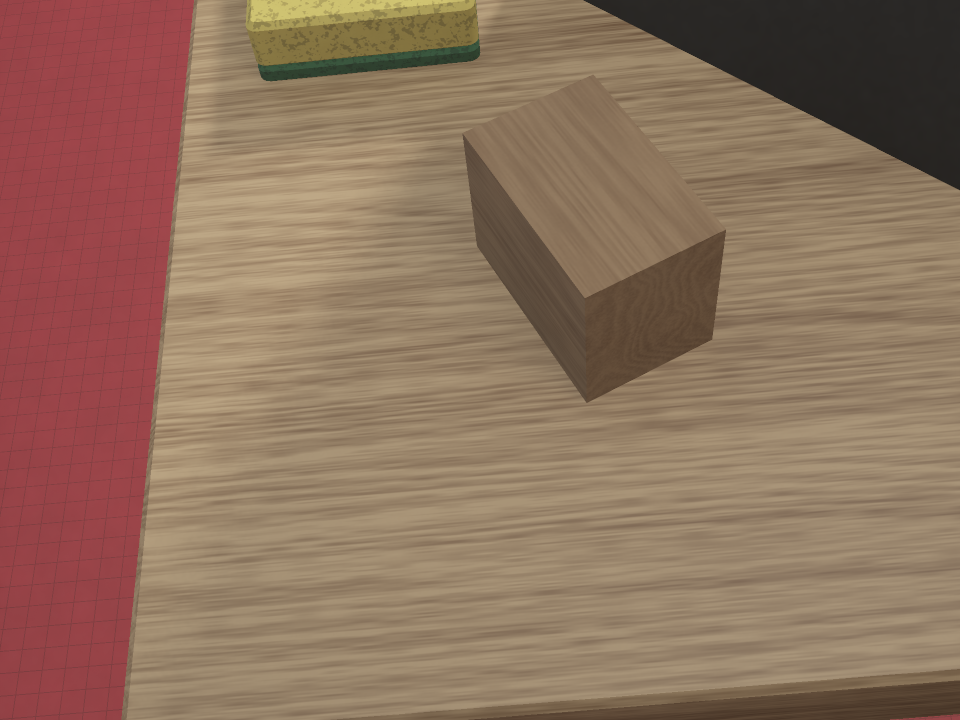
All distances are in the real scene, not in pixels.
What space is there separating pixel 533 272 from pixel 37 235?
111.0cm

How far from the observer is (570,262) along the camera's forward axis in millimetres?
313

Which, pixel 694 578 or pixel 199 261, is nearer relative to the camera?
pixel 694 578

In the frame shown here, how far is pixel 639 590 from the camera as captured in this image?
316mm

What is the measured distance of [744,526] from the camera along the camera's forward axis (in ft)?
1.059

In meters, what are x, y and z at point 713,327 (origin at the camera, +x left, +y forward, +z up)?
(-0.063, 0.350, 0.009)

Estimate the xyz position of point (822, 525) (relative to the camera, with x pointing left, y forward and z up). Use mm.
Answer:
(-86, 321, -41)

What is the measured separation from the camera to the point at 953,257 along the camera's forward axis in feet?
1.192

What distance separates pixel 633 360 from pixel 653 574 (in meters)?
0.058

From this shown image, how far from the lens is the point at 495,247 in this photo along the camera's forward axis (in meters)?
0.361

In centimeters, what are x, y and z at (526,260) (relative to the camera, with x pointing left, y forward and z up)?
(-1.2, 33.8, 2.6)

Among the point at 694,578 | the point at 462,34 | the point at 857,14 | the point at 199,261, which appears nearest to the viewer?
the point at 694,578

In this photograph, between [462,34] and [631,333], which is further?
[462,34]

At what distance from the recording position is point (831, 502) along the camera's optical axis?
325mm

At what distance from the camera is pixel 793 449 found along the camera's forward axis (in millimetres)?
334

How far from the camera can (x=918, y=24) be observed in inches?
13.59

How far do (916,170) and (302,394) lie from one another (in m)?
0.192

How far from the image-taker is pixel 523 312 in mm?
364

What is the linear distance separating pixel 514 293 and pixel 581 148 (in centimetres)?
5.0

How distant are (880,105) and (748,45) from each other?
0.150 feet

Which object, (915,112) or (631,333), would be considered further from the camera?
(915,112)

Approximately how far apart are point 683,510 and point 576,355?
4.8 cm

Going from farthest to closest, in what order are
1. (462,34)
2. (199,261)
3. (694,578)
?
(462,34) → (199,261) → (694,578)
